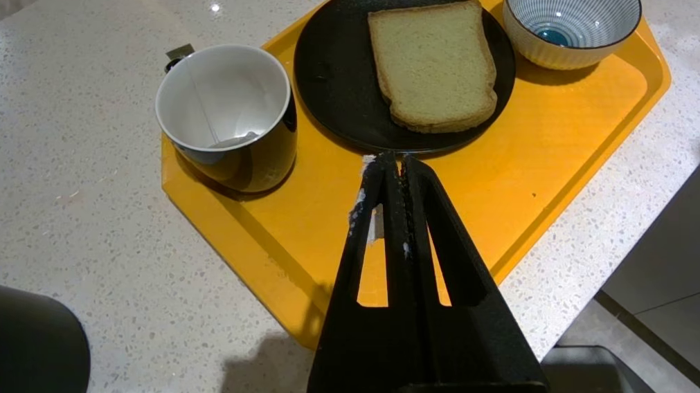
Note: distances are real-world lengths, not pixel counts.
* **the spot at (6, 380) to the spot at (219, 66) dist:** 0.230 m
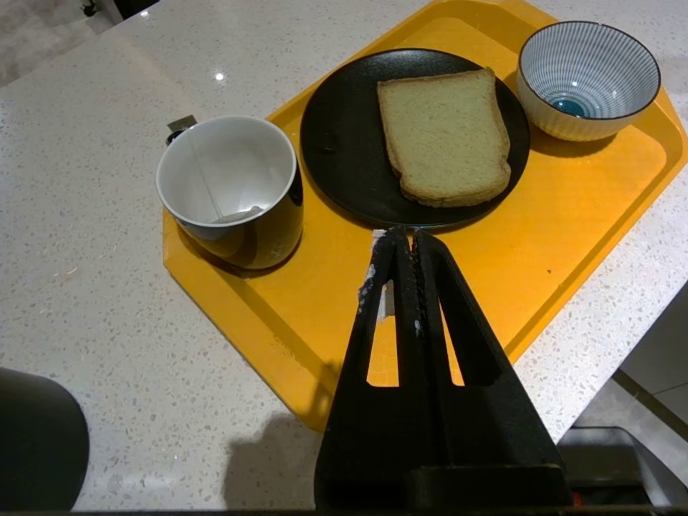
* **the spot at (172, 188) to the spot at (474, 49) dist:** 0.346 m
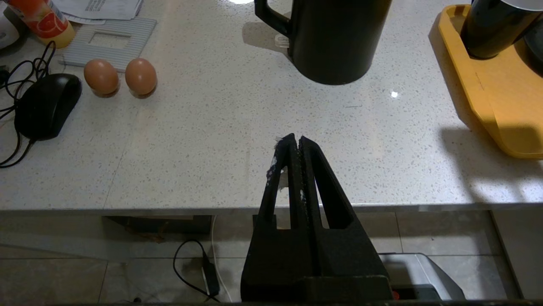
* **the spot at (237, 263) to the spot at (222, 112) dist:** 0.851 m
